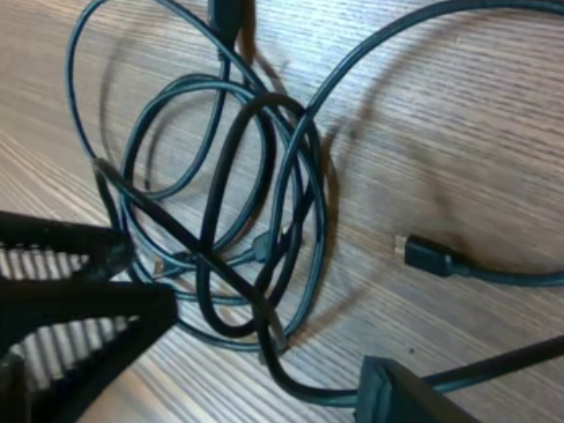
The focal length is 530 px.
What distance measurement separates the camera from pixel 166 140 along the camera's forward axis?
13.73 inches

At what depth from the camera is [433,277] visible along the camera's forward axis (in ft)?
0.853

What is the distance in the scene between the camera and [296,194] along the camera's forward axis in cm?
28.8

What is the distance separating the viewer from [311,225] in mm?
293

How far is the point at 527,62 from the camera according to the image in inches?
8.99

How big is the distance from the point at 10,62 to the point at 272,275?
338 mm

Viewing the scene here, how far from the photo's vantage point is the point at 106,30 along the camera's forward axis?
37.2 centimetres

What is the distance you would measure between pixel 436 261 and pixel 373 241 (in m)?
0.033

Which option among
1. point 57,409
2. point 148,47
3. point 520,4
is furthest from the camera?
point 148,47

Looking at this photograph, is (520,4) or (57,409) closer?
(57,409)

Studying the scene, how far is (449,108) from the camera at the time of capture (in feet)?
0.810

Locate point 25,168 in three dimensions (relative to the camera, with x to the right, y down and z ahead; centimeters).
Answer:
(-23.7, -3.9, 45.6)

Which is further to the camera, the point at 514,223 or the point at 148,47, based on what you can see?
the point at 148,47

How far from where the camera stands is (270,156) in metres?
0.300

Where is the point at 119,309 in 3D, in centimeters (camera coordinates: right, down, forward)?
(-5.2, 3.1, 16.4)

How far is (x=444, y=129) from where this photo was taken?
249 millimetres

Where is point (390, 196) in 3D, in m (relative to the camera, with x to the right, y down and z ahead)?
(0.051, -0.008, 0.267)

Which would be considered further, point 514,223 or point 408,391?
point 514,223

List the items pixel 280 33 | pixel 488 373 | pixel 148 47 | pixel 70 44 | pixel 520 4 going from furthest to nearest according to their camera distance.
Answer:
pixel 70 44 > pixel 148 47 > pixel 280 33 > pixel 488 373 > pixel 520 4

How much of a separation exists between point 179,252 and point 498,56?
21.7 centimetres

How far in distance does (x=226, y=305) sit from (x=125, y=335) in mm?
164

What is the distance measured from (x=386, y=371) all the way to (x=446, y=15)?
197 millimetres

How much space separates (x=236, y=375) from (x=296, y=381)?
0.049 metres
